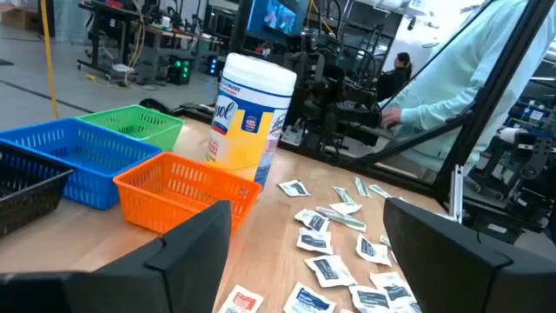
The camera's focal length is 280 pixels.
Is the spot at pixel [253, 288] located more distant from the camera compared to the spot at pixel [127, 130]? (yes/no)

No.

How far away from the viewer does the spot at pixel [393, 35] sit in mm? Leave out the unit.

3642

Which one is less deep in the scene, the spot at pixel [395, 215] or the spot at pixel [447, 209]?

spot at pixel [395, 215]

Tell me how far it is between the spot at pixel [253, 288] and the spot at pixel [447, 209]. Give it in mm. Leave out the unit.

591

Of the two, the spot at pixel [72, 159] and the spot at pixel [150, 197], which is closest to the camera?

spot at pixel [150, 197]

